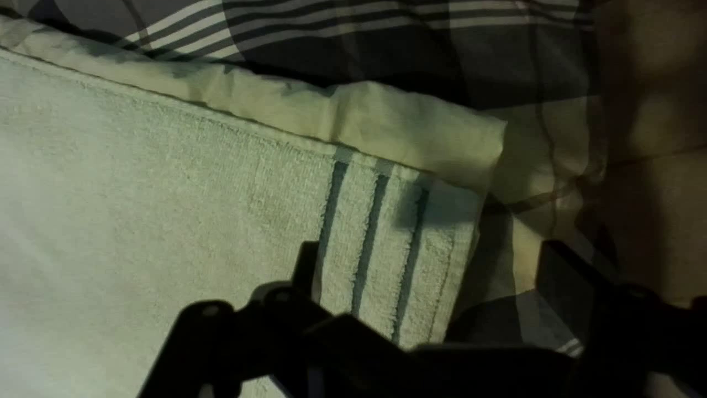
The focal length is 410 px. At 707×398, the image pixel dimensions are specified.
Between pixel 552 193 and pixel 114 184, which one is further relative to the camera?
pixel 552 193

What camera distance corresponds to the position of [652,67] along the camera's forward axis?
2.271ft

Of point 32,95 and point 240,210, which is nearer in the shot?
point 240,210

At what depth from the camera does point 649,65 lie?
0.693 metres

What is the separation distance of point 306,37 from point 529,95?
6.94 inches

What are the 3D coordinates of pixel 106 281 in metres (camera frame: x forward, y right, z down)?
(0.279, -0.171, 0.055)

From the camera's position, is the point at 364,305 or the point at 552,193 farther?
the point at 552,193

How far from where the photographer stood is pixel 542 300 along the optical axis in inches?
12.23

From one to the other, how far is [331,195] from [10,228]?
0.910 feet

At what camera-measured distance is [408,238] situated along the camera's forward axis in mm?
228

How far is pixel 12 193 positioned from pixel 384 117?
0.961 ft

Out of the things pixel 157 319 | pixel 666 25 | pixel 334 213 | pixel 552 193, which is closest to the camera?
pixel 334 213

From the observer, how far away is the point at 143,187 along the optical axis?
25.6 cm

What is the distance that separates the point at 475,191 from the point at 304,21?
6.22 inches

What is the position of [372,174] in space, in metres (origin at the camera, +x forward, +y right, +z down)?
(0.225, 0.009, -0.015)

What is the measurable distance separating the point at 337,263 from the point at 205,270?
84 mm

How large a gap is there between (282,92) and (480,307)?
0.679ft

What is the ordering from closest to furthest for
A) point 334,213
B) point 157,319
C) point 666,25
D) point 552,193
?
point 334,213 < point 157,319 < point 552,193 < point 666,25

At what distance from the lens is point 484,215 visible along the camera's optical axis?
28.8 cm

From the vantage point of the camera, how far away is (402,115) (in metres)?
0.227

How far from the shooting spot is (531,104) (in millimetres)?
317

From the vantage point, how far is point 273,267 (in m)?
0.236

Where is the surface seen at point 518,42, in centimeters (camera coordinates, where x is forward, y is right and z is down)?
(31.4, 12.6, -12.4)
